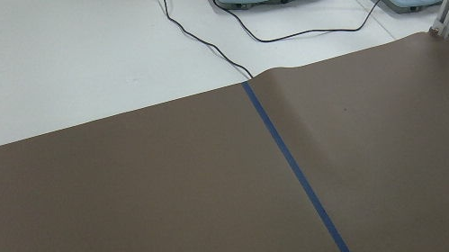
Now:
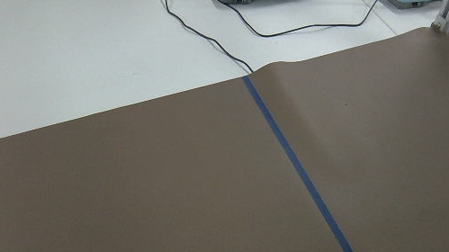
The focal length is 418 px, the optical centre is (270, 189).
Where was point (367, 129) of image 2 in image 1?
[366, 133]
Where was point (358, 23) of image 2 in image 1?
[357, 28]
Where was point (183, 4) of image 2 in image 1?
[183, 10]
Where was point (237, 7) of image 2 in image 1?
[236, 13]
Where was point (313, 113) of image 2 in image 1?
[312, 118]
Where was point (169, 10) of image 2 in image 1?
[169, 16]
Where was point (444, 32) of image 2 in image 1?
[442, 37]
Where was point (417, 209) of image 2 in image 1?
[416, 213]
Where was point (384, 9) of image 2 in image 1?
[383, 14]
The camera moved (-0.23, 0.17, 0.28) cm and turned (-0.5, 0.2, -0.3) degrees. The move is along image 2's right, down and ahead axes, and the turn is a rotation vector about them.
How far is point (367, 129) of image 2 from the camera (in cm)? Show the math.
Same point in image 1: (366, 133)
Lens distortion: small
With the camera's turn undone = (366, 133) rotated by (0.5, -0.2, 0.3) degrees = (365, 130)
Disparity in x = 365 − 367 = -2 px, too small to triangulate
Depth ≈ 60.2 cm
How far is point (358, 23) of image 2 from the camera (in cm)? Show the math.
Same point in image 1: (357, 28)
Lens distortion: small
With the camera's turn undone = (357, 28) rotated by (0.5, -0.2, 0.3) degrees = (357, 24)
Disparity in x = 357 − 358 = -1 px, too small to triangulate
Depth ≈ 93.0 cm
